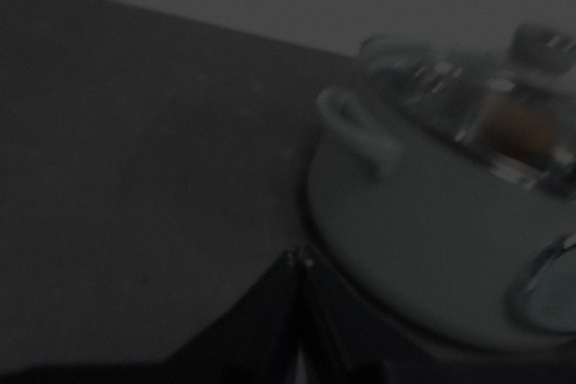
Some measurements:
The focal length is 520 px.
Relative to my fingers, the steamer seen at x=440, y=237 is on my right.
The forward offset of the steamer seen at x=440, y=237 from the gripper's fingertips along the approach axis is 159 millimetres.
